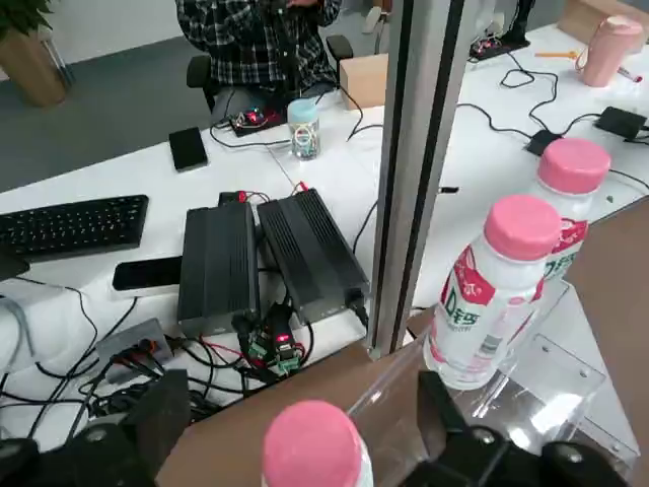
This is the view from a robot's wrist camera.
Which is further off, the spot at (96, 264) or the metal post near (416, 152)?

spot at (96, 264)

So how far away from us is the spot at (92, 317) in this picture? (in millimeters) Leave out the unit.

666

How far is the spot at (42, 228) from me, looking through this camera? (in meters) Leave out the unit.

0.788

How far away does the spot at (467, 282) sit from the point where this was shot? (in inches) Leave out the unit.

10.3

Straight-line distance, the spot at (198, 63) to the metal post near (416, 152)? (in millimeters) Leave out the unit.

1555

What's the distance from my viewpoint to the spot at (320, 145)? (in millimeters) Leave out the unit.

957

